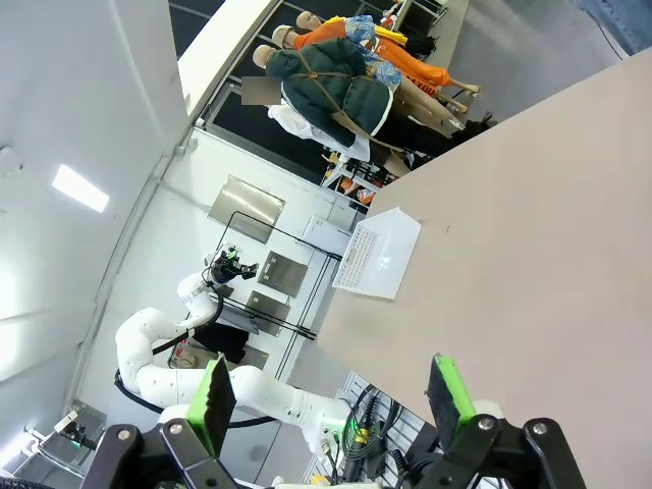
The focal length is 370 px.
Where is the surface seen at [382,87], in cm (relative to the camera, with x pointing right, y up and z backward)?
(33.0, 104.3, -208.7)

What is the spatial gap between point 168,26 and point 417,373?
2.88m

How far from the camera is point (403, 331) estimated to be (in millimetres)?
727

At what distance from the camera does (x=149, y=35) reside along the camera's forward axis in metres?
2.06

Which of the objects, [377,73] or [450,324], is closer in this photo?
[450,324]

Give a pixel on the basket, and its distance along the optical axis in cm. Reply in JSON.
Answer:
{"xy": [359, 258], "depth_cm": 108.9}

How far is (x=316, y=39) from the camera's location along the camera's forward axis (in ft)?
6.90

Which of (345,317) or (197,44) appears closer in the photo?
(345,317)

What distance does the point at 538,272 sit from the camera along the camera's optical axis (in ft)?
1.48

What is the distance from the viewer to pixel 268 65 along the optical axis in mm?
1967

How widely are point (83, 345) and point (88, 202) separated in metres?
1.94

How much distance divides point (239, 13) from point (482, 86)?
335.7 centimetres

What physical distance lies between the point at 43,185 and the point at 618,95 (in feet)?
8.65

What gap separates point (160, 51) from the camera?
2368 millimetres

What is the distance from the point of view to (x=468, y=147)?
31.03 inches

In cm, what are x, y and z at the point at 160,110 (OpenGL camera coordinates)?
(-158.1, 138.1, -304.3)

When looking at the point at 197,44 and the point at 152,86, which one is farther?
the point at 197,44

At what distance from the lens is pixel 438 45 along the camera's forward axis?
446.9 centimetres
